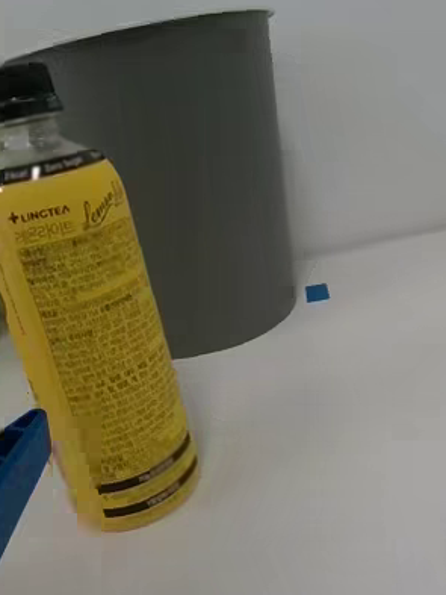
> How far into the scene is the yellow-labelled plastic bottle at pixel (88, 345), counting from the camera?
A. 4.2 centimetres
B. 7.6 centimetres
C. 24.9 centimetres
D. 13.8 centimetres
C
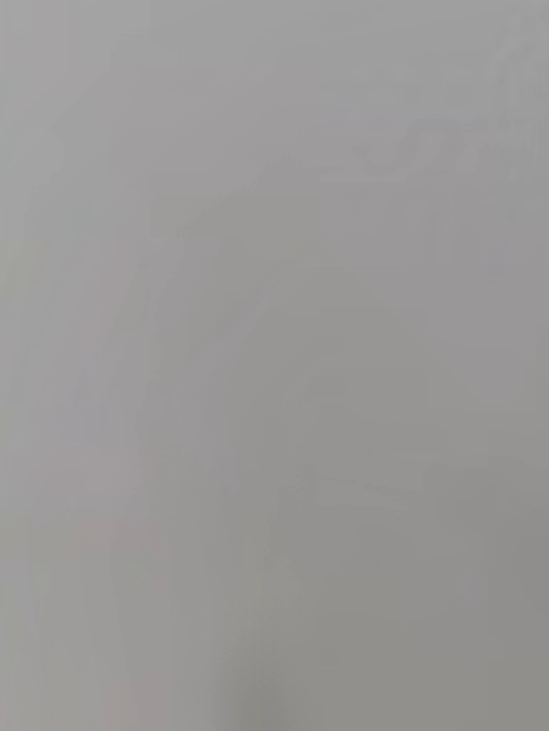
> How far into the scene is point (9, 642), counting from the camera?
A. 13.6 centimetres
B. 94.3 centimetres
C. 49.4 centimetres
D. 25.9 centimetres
D
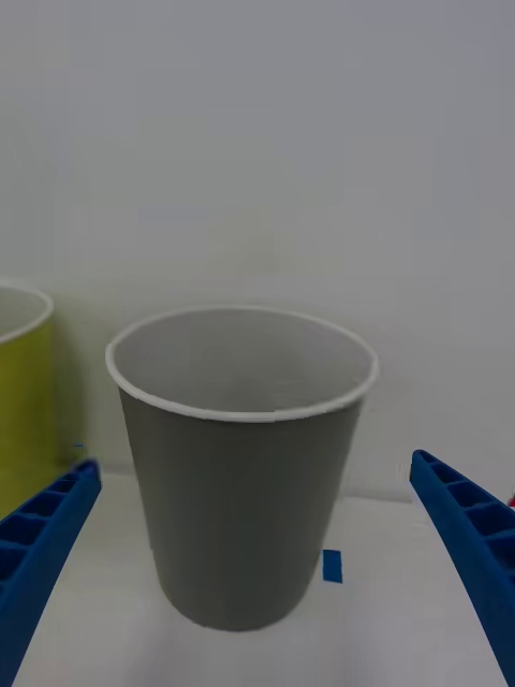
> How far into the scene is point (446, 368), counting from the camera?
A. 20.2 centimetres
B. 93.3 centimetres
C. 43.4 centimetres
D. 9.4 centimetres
C
